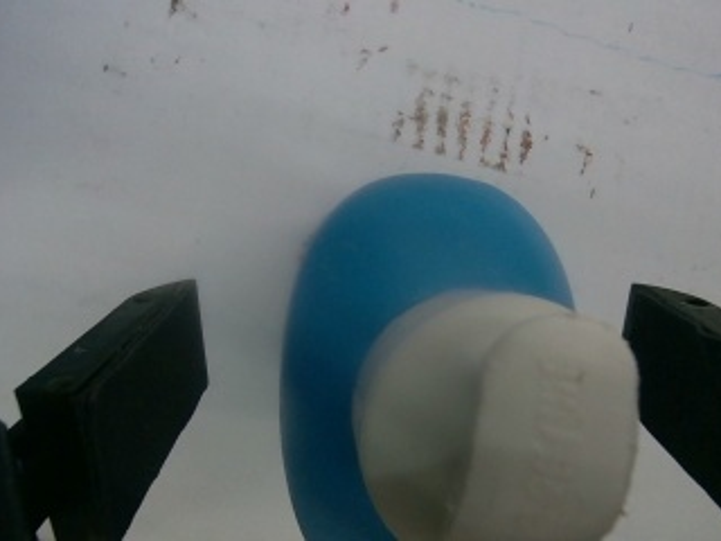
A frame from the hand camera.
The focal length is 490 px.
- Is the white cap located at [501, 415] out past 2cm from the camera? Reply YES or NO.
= YES
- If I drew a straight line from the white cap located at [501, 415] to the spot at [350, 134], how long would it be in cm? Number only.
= 20.9
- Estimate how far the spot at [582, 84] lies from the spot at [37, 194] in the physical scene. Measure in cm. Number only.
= 27.0
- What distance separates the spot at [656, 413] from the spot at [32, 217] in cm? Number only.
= 24.8
